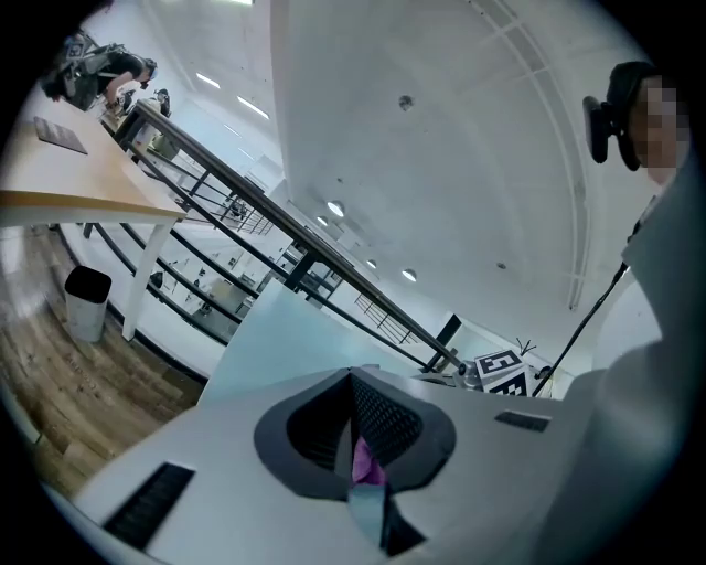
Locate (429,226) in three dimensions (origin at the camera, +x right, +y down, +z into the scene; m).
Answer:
(1.662, -1.254, 3.338)

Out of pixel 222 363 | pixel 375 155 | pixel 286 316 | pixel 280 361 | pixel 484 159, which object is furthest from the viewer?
pixel 375 155

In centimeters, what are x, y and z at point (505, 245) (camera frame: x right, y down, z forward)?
(265.4, -67.6, 226.6)

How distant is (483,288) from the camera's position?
3.460m

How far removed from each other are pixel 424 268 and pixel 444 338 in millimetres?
2590

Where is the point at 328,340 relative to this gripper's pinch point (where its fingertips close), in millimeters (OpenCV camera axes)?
(-93, 137, 435)

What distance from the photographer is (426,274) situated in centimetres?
486.4

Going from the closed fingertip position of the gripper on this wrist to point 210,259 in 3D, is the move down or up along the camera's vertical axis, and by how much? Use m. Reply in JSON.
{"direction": "up", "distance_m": 0.172}

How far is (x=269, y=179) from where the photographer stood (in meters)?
4.324

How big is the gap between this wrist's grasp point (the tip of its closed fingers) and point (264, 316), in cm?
35.4

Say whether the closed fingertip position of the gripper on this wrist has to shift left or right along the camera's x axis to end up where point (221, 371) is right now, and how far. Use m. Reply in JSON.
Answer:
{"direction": "left", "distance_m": 0.181}

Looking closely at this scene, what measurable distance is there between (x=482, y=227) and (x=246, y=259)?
7.657m

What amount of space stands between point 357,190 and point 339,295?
5.618 meters

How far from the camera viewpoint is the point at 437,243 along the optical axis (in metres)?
3.549

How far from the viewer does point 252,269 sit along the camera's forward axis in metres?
6.332

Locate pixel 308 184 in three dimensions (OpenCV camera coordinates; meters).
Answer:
(-1.436, -3.183, 4.769)

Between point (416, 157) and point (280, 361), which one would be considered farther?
point (416, 157)

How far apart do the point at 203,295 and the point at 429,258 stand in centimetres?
452.1

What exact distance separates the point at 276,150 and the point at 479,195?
5.303 meters

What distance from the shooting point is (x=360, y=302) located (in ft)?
26.919

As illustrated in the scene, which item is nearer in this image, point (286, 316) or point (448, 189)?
point (286, 316)

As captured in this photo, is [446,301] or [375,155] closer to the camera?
[375,155]

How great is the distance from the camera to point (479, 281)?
11.208 ft

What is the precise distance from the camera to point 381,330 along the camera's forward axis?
6.383 m

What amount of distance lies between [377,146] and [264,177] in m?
3.739

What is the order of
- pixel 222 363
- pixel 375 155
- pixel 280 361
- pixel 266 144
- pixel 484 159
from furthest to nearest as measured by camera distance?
pixel 266 144, pixel 375 155, pixel 484 159, pixel 280 361, pixel 222 363

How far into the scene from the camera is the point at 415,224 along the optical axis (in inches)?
141.28
